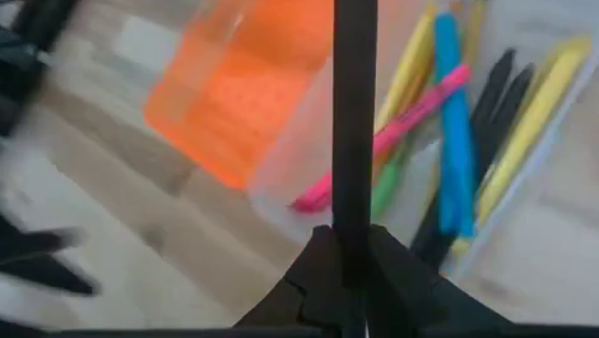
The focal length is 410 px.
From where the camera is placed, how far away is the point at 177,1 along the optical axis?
40.9cm

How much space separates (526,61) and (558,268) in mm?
119

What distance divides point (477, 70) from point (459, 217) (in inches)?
3.88

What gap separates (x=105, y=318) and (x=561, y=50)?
0.376 m

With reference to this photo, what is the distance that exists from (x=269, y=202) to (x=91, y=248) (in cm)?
19.3

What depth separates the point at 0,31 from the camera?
1.626ft

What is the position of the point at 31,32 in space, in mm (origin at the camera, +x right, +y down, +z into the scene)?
(-309, -157, 484)

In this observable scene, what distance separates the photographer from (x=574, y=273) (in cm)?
20.8

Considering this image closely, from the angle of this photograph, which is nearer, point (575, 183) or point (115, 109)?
point (575, 183)

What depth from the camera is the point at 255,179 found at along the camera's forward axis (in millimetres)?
265

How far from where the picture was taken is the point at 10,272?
205 mm

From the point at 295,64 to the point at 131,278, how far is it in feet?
0.707

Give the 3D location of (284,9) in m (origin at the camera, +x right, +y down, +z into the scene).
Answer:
(-0.012, -0.129, 0.339)

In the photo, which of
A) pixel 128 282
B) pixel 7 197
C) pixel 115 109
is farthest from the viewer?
pixel 7 197

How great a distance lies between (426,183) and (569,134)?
0.266ft

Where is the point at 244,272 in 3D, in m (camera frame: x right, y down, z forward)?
(-0.039, 0.073, 0.294)

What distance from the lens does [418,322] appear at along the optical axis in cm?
6.0

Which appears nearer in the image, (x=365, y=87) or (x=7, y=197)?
(x=365, y=87)

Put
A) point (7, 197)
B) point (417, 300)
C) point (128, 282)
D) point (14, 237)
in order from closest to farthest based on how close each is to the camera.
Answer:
point (417, 300) < point (14, 237) < point (128, 282) < point (7, 197)

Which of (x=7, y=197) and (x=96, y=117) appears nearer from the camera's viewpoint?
(x=96, y=117)

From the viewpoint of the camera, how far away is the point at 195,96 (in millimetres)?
355

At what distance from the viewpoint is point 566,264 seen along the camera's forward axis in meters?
0.210

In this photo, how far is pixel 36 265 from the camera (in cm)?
21.2
